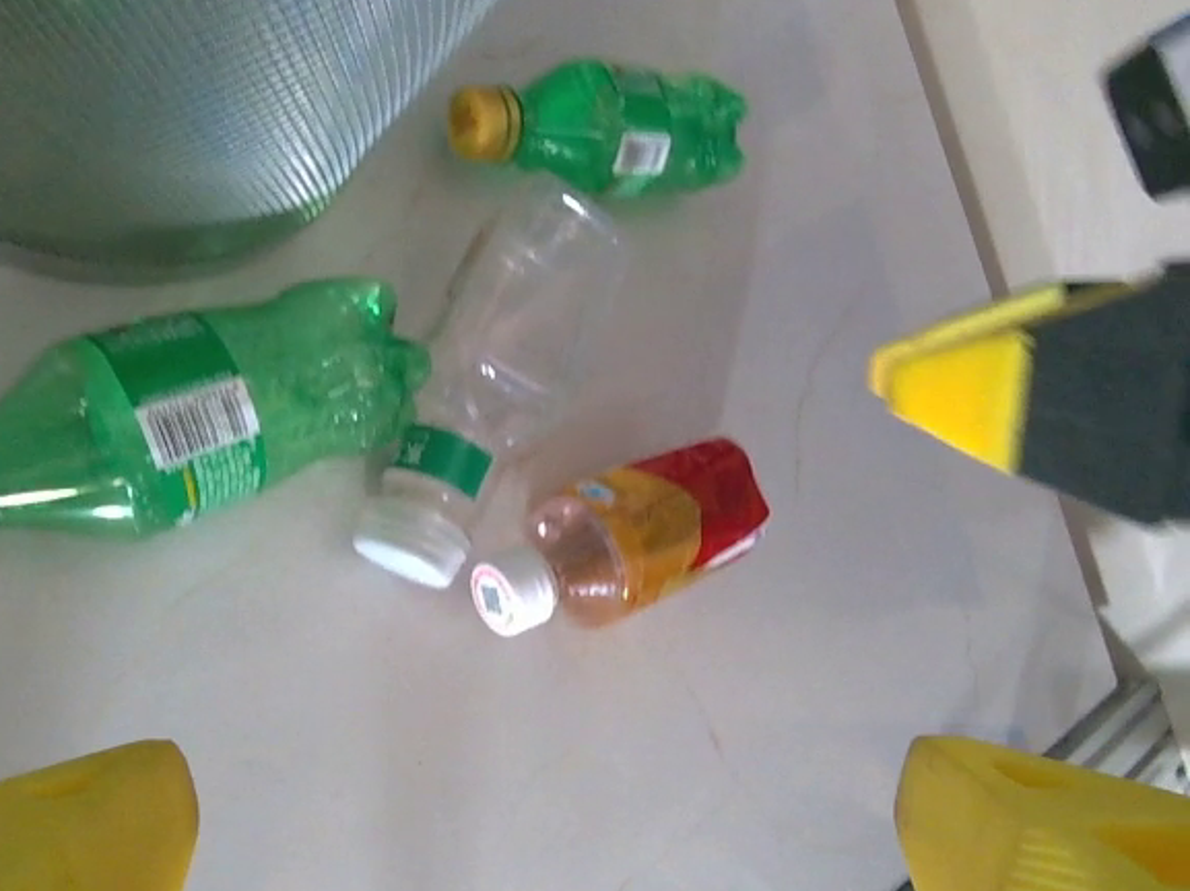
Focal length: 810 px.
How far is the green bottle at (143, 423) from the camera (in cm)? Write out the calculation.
Actual size ≈ 5.7 cm
Opposite edges: (119, 329), (171, 526)
Size in the image = √((171 − 119)² + (526 − 329)²) = 204 px
Distance from the camera = focal length × actual size / size in the image = 810 × 5.7 / 204 = 22.6 cm
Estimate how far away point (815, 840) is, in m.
0.41
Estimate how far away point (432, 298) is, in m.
0.35
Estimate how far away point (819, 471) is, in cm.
47.4
